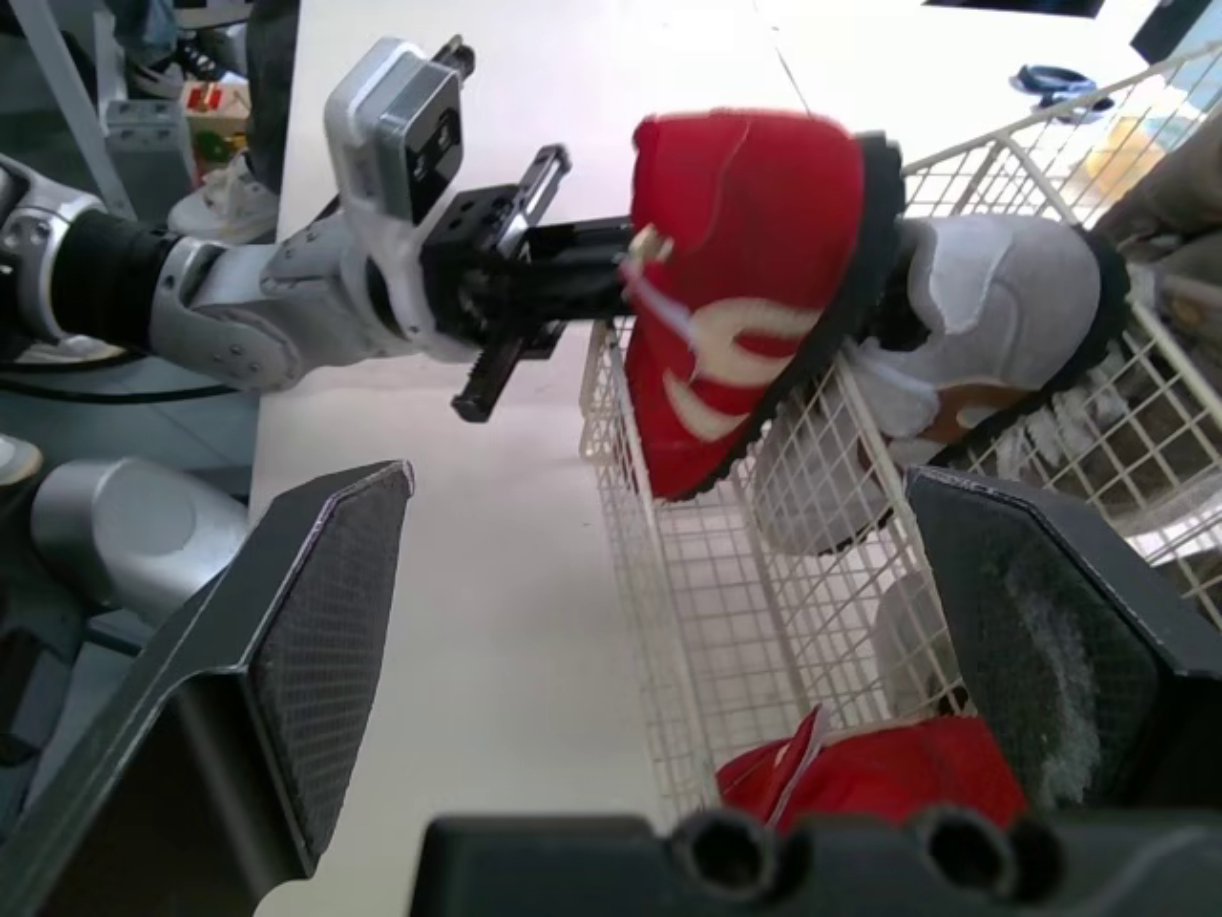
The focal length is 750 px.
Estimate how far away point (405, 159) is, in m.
0.22
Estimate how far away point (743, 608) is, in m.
0.34
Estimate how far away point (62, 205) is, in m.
0.30
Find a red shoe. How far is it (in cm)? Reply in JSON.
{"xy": [766, 211], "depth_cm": 18.9}
